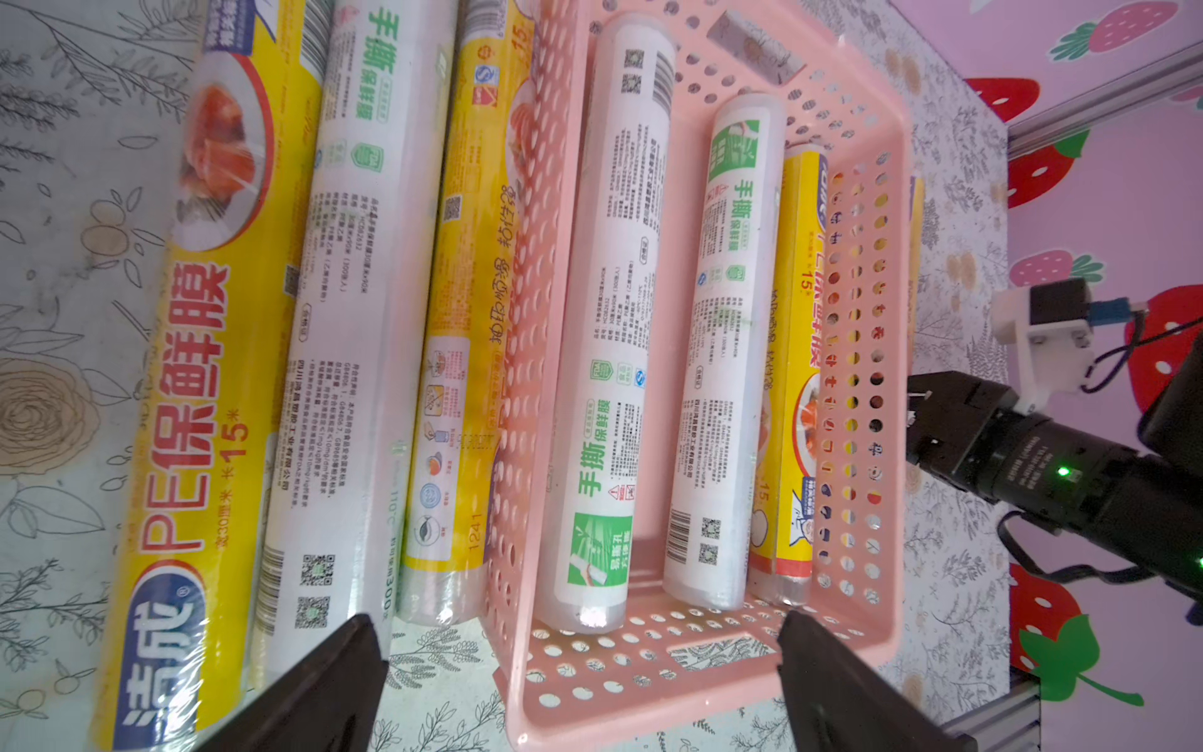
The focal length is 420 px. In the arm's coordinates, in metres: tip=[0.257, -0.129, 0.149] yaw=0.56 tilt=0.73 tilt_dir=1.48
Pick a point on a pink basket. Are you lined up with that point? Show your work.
Pink basket: at (586, 690)
Where the gripper would land if it went straight down: (478, 530)
Gap right in the image ≈ 0.040 m
Gap up in the image ≈ -0.060 m
Image right, in the arm's axes = (cos(yaw), sin(yaw)) = (cos(0.56), sin(0.56)) = (0.847, 0.531)
Image up, in the arm's axes = (-sin(yaw), cos(yaw)) = (-0.531, 0.847)
Move = gap right × image right + gap up × image up = 0.040 × (0.847, 0.531) + (-0.060) × (-0.531, 0.847) = (0.066, -0.030) m
Goal = tip + move = (0.257, -0.129) + (0.066, -0.030) = (0.323, -0.159) m
Distance to move = √(0.066² + (-0.030)²) = 0.072 m
Lined up (within 0.02 m)? 0.072 ≥ 0.02, so no
